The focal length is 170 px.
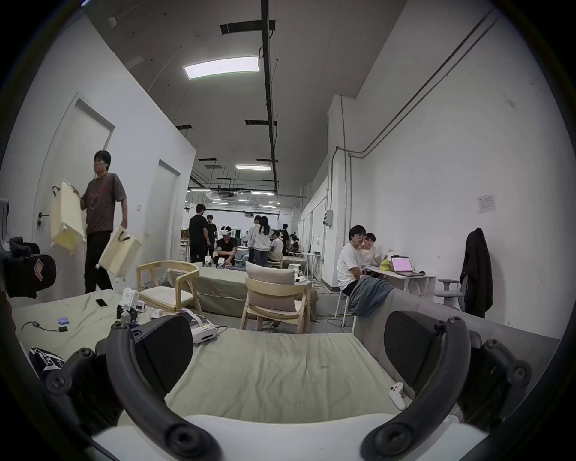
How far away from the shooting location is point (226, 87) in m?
3.60

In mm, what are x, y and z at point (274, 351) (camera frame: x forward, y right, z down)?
(716, -67, 600)

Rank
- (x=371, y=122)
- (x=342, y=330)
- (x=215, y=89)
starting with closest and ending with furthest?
1. (x=342, y=330)
2. (x=371, y=122)
3. (x=215, y=89)

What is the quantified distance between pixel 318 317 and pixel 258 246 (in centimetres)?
236.3

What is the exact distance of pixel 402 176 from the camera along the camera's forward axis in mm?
2205

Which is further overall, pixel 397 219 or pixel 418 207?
pixel 397 219

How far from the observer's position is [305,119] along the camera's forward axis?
5179 mm

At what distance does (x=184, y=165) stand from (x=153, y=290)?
3035mm

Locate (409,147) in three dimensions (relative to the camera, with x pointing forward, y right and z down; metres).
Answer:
(1.982, 1.852, -1.274)

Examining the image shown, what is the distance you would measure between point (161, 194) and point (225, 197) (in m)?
5.40

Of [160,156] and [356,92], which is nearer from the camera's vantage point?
[160,156]

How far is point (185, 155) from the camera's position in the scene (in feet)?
10.36

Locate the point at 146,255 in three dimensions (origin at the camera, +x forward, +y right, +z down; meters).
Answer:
(2.310, -2.488, 0.430)

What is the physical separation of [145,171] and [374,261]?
4188 mm

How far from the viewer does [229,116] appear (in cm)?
500.7

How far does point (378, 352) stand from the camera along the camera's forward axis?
23.73 inches

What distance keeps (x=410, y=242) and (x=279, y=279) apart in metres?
1.93

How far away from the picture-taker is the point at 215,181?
8932mm

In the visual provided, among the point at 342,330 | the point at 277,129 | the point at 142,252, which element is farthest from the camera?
the point at 277,129

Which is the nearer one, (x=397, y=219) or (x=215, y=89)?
(x=397, y=219)

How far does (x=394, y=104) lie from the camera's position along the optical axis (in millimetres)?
2153

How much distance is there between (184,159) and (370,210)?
421.9 cm

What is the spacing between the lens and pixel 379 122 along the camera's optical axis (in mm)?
2751
